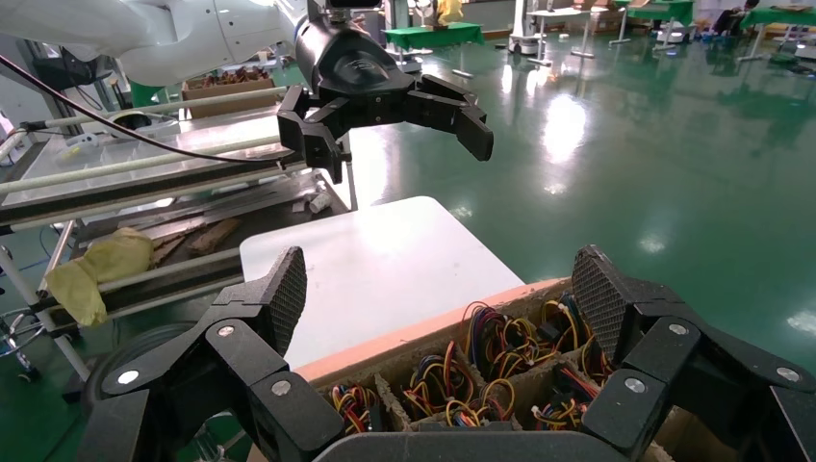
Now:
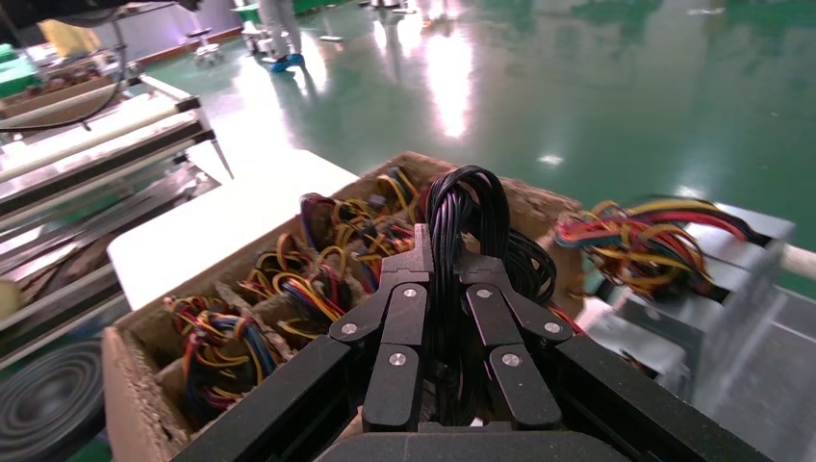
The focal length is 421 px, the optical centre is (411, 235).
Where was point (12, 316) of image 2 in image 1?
[142, 274]
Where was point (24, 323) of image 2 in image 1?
[149, 283]
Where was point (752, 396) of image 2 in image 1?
out of view
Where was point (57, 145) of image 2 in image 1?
[223, 138]
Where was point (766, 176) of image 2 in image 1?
out of view
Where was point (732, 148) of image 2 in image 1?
out of view
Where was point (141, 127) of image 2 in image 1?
hidden
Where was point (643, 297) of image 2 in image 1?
out of view
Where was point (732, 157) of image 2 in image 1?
out of view
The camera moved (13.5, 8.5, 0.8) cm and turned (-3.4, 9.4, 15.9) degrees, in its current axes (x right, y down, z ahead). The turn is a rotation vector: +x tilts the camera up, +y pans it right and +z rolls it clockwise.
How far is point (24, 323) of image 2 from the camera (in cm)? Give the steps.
Same point in image 1: (149, 283)
Lens distortion: small
With the camera's turn undone = (149, 283) rotated by (3.4, -9.4, -15.9) degrees = (70, 350)
Shift in x = 70 − 24 = 46 px
Pixels from centre = 70 − 411 = -341 px
Depth = (focal length × move right − pixels from centre × move ahead) / shift = (421 × 13.5 − (-341) × 0.8) / 46 = (5683.5 − (-272.8)) / 46 = 5956.3 / 46 = 129.5 cm
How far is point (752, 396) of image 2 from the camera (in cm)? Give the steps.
Same point in image 1: out of view, so can't triangulate
Depth by eye ≈ 38.6 cm
